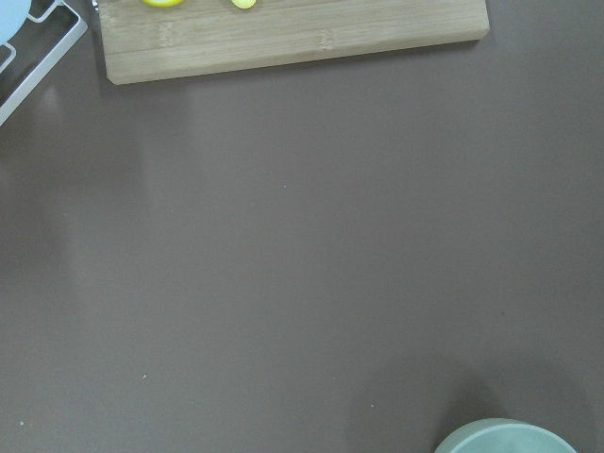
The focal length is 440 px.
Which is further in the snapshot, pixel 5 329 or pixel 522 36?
pixel 522 36

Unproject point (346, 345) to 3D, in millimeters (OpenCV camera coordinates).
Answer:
(38, 101, 380)

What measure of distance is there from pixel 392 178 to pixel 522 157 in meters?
0.120

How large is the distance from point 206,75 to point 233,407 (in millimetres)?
287

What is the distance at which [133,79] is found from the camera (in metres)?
0.367

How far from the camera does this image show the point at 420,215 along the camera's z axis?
0.387 m

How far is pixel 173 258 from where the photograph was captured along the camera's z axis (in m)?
0.375

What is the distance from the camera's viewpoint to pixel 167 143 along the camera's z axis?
378 millimetres

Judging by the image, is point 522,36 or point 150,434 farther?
point 522,36

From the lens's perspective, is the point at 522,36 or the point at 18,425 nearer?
the point at 18,425

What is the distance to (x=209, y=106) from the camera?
38.1 centimetres

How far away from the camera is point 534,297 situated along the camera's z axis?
1.278 ft

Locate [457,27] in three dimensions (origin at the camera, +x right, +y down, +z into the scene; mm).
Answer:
(134, -175, 380)

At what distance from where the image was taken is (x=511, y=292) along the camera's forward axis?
38.9cm

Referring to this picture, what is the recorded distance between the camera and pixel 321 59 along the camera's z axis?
15.23 inches

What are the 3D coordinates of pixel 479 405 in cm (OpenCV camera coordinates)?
(15.5, 15.5, 38.4)

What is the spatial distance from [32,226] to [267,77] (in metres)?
0.237

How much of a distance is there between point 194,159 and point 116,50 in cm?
10.8

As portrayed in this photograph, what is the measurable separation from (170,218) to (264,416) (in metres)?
0.188

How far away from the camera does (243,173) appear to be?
38.0 centimetres

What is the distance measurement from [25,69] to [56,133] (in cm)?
5.8
